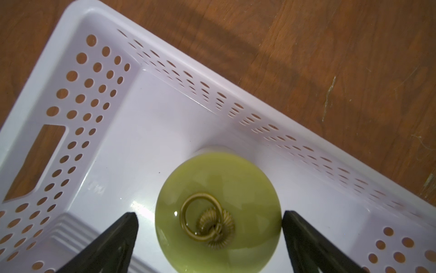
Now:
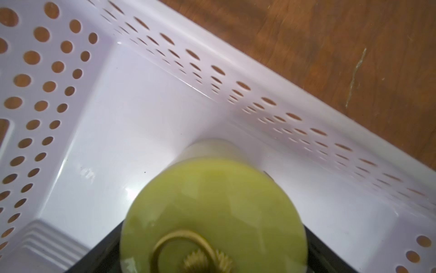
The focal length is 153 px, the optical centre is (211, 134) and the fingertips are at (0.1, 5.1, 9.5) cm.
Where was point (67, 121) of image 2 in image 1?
[100, 129]
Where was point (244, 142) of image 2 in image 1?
[241, 148]
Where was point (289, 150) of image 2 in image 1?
[276, 156]
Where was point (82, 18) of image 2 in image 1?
[123, 54]
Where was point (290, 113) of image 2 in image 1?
[271, 124]
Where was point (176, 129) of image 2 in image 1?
[186, 137]
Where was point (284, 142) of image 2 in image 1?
[273, 148]
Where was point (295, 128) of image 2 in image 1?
[277, 136]
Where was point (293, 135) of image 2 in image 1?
[277, 141]
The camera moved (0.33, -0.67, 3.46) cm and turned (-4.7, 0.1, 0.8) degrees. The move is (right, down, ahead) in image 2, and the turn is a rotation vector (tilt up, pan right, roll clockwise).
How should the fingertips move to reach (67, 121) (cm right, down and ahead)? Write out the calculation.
Same point in image 1: (100, 129)
Lens distortion: small
Without the rotation = (100, 129) rotated by (4.7, -0.1, -0.8) degrees = (99, 118)
Shift in x = 99 − 67 = 32 px
Pixels from centre = 99 − 211 = -112 px
Depth = (focal length × move right − pixels from centre × move ahead) / shift = (153 × 0.33 − (-112) × 3.46) / 32 = (50.49 − (-387.52)) / 32 = 438.01 / 32 = 13.7 cm
Right of the camera = (x − centre x) × depth / focal length = (67 − 211) × 13.7 / 153 = -12.9 cm
Down from the camera = (y − centre y) × depth / focal length = (121 − 134) × 13.7 / 153 = -1.2 cm
From the fingertips = (right, down, depth) − fingertips = (-12.9, -1.2, 13.7) − (0.1, 5.1, 9.5) = (-13.0, -6.3, 4.2) cm
If I closed now, would that point be between the fingertips? no
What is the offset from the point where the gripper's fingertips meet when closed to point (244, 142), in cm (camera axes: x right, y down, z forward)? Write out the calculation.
Same point in image 1: (241, 148)
Lens distortion: small
Without the rotation = (241, 148) rotated by (4.7, -0.1, -0.8) degrees = (241, 135)
Shift in y = 135 − 142 = -7 px, too small to triangulate
Depth by eye ≈ 14.4 cm
Right of the camera = (x − centre x) × depth / focal length = (244 − 211) × 14.4 / 153 = 3.1 cm
Down from the camera = (y − centre y) × depth / focal length = (142 − 134) × 14.4 / 153 = 0.8 cm
From the fingertips = (right, down, depth) − fingertips = (3.1, 0.8, 14.4) − (0.1, 5.1, 9.5) = (3.0, -4.3, 4.9) cm
If I closed now, would that point be between the fingertips? no
